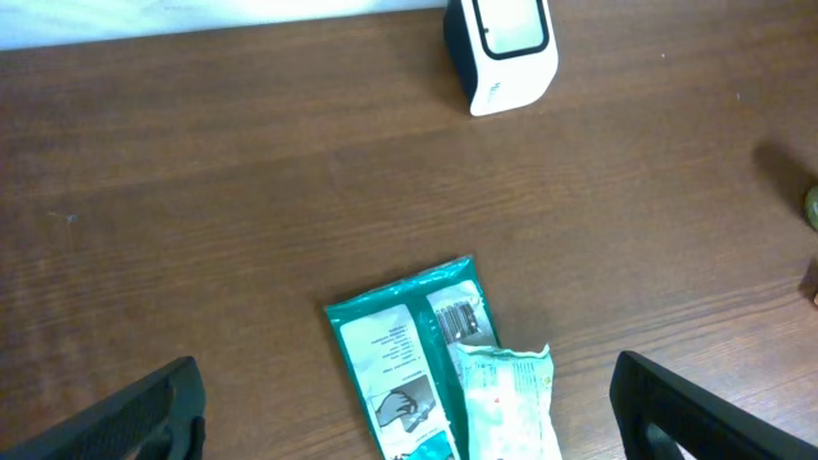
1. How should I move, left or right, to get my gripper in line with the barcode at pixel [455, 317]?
right
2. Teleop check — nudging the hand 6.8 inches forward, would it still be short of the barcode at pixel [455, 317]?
Yes
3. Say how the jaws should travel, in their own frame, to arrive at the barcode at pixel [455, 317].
Right: 1.6 inches; down: 6.2 inches; forward: 8.9 inches
